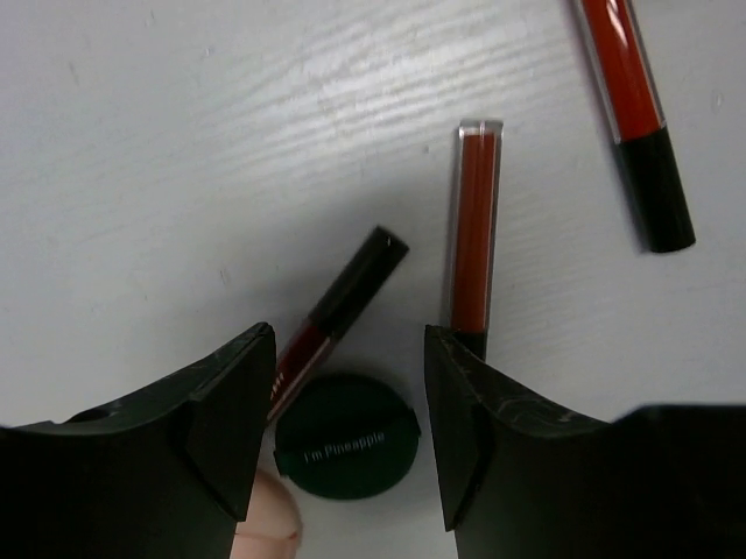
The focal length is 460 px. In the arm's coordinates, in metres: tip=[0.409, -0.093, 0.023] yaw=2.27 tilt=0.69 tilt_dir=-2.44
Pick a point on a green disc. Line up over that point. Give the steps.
Green disc: pixel (344, 437)
Going straight down, the gripper lands at: (348, 331)
Offset right in the image ~ -0.002 m
Offset up in the image ~ -0.039 m
Image right, in the arm's axes = (cos(yaw), sin(yaw)) = (cos(2.27), sin(2.27)) = (-0.644, 0.765)
Image up, in the arm's axes = (-sin(yaw), cos(yaw)) = (-0.765, -0.644)
Move = offset right * image right + offset up * image up = -0.002 * (-0.644, 0.765) + (-0.039) * (-0.765, -0.644) = (0.031, 0.024) m
New position = tip + move = (0.409, -0.093) + (0.031, 0.024) = (0.440, -0.069) m
Length of the move = sqrt(0.031**2 + 0.024**2) = 0.039 m
Lined up already (within 0.02 m)? 0.039 >= 0.02, so no
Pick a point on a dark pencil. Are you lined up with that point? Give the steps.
Dark pencil: pixel (338, 309)
Going straight down, the gripper lands at: (348, 331)
Offset right in the image ~ -0.003 m
Offset up in the image ~ 0.008 m
Image right, in the arm's axes = (cos(yaw), sin(yaw)) = (cos(2.27), sin(2.27)) = (-0.644, 0.765)
Image up, in the arm's axes = (-sin(yaw), cos(yaw)) = (-0.765, -0.644)
Move = offset right * image right + offset up * image up = -0.003 * (-0.644, 0.765) + 0.008 * (-0.765, -0.644) = (-0.004, -0.007) m
New position = tip + move = (0.409, -0.093) + (-0.004, -0.007) = (0.405, -0.100) m
Length of the move = sqrt((-0.004)**2 + (-0.007)**2) = 0.008 m
Lined up (within 0.02 m)? 0.008 < 0.02, so yes
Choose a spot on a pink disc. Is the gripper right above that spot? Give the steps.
Pink disc: pixel (271, 524)
Going straight down, the gripper lands at: (348, 331)
Offset right in the image ~ -0.030 m
Offset up in the image ~ -0.077 m
Image right, in the arm's axes = (cos(yaw), sin(yaw)) = (cos(2.27), sin(2.27)) = (-0.644, 0.765)
Image up, in the arm's axes = (-sin(yaw), cos(yaw)) = (-0.765, -0.644)
Move = offset right * image right + offset up * image up = -0.030 * (-0.644, 0.765) + (-0.077) * (-0.765, -0.644) = (0.078, 0.027) m
New position = tip + move = (0.409, -0.093) + (0.078, 0.027) = (0.487, -0.066) m
Length of the move = sqrt(0.078**2 + 0.027**2) = 0.083 m
Lined up (within 0.02 m)? 0.083 >= 0.02, so no
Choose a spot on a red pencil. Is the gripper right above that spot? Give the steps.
Red pencil: pixel (474, 250)
Going straight down, the gripper lands at: (348, 331)
Offset right in the image ~ 0.040 m
Offset up in the image ~ 0.028 m
Image right, in the arm's axes = (cos(yaw), sin(yaw)) = (cos(2.27), sin(2.27)) = (-0.644, 0.765)
Image up, in the arm's axes = (-sin(yaw), cos(yaw)) = (-0.765, -0.644)
Move = offset right * image right + offset up * image up = 0.040 * (-0.644, 0.765) + 0.028 * (-0.765, -0.644) = (-0.047, 0.013) m
New position = tip + move = (0.409, -0.093) + (-0.047, 0.013) = (0.362, -0.080) m
Length of the move = sqrt((-0.047)**2 + 0.013**2) = 0.049 m
Lined up (within 0.02 m)? 0.049 >= 0.02, so no
